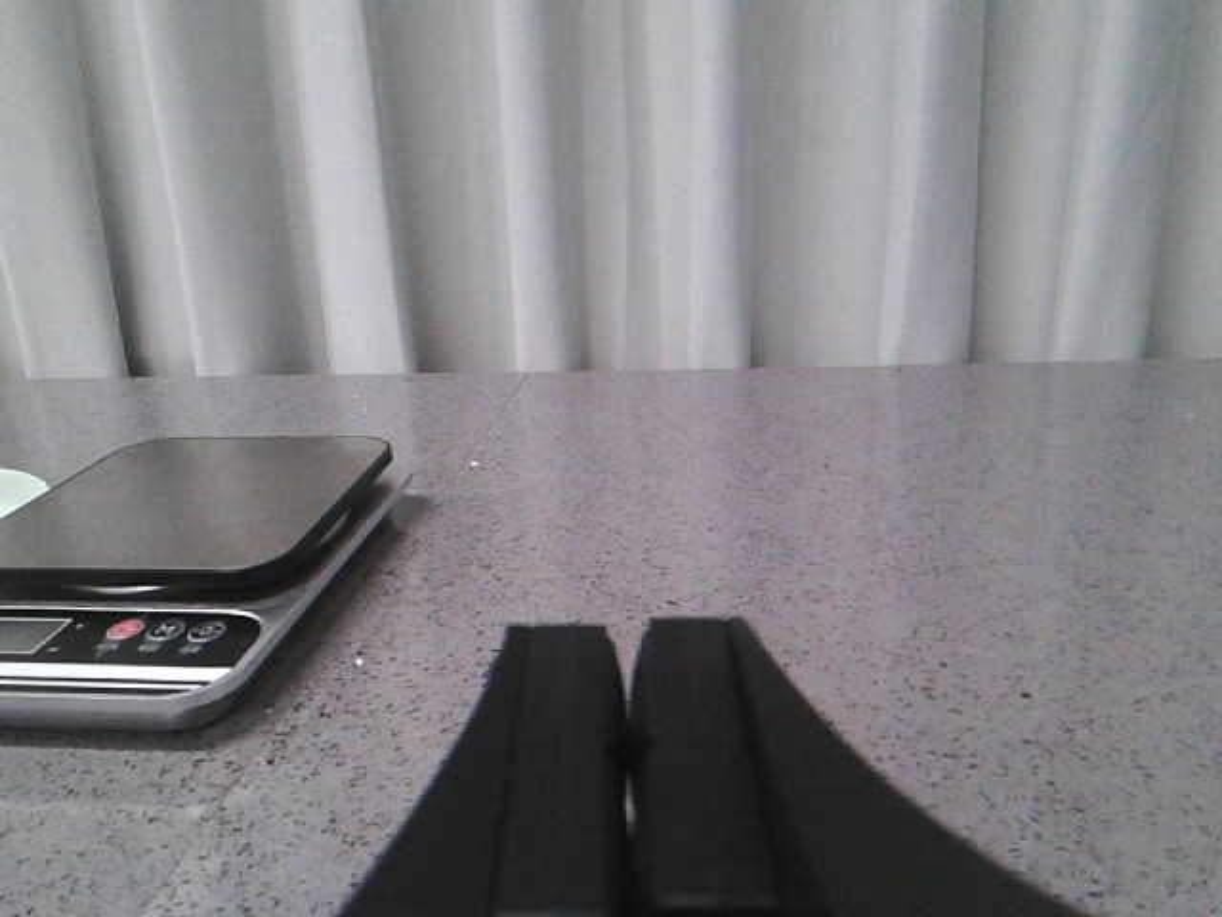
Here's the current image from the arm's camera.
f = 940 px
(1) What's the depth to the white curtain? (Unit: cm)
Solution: The camera is 71.9 centimetres from the white curtain.
